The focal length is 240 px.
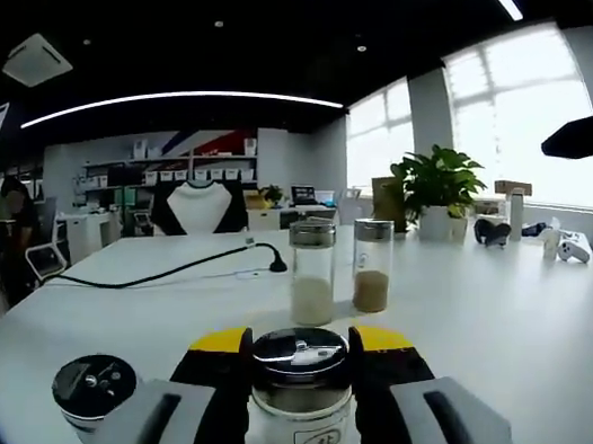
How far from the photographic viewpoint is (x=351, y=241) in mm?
814

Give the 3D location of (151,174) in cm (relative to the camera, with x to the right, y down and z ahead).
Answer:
(-312.2, -103.3, 433.9)

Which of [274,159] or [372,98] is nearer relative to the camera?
[372,98]

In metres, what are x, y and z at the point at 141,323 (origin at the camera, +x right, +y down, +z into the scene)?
(-0.200, 0.130, 0.235)

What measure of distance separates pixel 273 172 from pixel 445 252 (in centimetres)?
484.0

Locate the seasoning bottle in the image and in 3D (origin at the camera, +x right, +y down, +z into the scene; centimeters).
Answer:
(300, 401), at (0.1, 7.0, 7.3)

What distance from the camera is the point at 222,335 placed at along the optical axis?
3.70 inches

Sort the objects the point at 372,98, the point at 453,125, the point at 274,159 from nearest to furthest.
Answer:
the point at 453,125 → the point at 372,98 → the point at 274,159

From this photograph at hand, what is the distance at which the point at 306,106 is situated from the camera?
15.763ft

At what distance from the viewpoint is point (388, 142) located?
3.225m

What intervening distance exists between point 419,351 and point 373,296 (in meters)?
0.107

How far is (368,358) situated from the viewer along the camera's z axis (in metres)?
0.070

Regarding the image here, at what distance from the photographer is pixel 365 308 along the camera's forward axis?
0.295 m

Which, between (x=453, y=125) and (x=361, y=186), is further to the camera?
(x=361, y=186)

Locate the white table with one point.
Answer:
(521, 328)

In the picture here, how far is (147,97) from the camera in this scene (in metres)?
2.748

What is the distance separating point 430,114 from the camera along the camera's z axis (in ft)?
7.659

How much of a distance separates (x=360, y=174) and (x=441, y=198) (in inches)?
132.17

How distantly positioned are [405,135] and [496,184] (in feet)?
6.190
